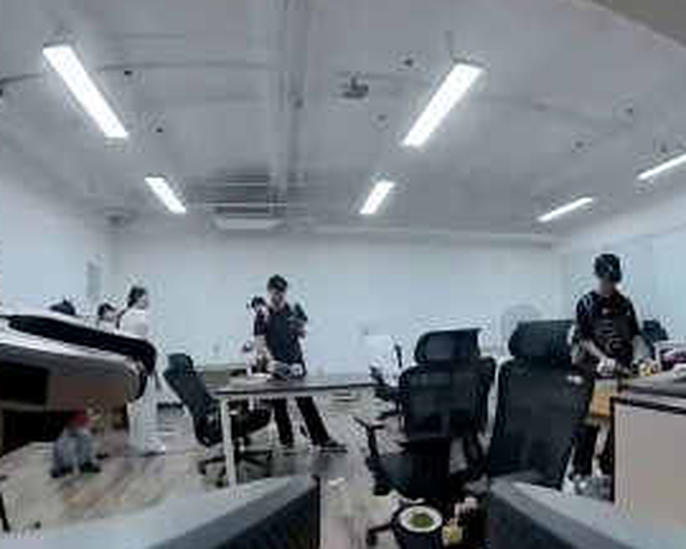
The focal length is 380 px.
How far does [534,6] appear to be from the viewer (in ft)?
8.392

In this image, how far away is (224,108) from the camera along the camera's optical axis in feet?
12.766

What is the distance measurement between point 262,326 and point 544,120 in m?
4.082

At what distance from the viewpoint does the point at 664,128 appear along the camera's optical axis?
3884mm

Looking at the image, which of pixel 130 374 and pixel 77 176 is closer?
pixel 130 374

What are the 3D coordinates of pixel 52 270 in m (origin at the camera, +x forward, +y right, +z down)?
(4.395, -3.690, -0.091)

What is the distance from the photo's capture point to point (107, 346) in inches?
9.44

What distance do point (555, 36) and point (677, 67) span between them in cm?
154.5

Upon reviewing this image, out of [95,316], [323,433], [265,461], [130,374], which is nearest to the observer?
[130,374]

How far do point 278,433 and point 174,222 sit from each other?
3.745m

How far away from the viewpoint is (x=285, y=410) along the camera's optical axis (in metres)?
3.730

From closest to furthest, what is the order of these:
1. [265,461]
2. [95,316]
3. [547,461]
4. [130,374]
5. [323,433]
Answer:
1. [130,374]
2. [547,461]
3. [265,461]
4. [323,433]
5. [95,316]

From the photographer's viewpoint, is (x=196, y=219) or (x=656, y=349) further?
(x=196, y=219)

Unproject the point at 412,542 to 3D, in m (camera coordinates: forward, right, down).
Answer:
(1.111, 0.212, 0.914)

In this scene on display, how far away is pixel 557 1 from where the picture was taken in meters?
2.462

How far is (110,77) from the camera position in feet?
10.441

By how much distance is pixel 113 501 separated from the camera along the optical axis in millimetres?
2411

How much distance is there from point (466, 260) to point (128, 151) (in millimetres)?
5040

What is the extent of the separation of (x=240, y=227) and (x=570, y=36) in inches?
195.83

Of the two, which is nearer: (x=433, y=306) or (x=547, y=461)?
(x=547, y=461)

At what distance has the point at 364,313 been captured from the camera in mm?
5743

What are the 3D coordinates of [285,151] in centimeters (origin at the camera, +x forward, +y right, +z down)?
(486.3, -75.0, -157.5)

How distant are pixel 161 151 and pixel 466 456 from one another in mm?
4773
